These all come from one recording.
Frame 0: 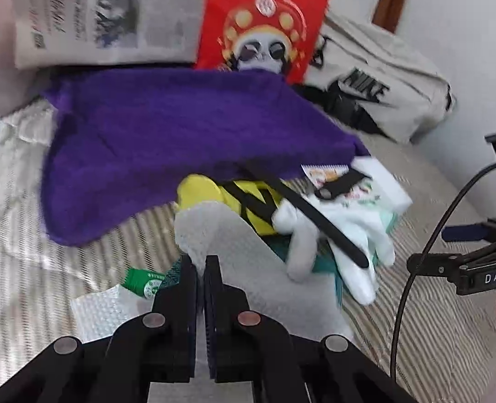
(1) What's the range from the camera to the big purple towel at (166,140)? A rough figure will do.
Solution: That's 29 cm.
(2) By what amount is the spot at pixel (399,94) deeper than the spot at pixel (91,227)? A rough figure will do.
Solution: The gap is 28 cm.
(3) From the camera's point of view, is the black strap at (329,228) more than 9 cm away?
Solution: Yes
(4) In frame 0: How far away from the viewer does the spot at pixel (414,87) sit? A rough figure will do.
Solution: It's roughly 45 cm from the lens.
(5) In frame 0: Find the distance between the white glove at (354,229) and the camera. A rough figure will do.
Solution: Roughly 22 cm.
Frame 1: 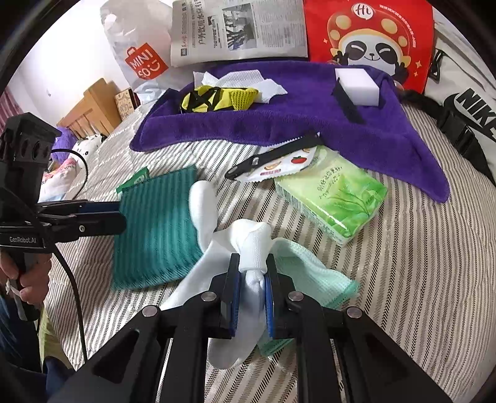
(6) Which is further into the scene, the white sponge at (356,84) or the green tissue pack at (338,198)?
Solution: It's the white sponge.
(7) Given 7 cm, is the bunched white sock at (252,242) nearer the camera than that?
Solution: No
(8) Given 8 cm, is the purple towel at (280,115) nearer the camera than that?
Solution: No
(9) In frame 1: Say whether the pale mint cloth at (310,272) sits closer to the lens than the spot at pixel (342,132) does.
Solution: Yes
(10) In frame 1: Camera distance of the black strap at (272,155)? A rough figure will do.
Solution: Estimated at 16 cm.
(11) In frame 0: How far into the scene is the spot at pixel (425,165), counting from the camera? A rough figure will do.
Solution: I'd estimate 50 cm.
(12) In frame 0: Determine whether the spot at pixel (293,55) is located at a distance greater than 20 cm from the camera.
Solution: Yes
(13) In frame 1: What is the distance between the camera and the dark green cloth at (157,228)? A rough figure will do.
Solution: About 14 cm from the camera.
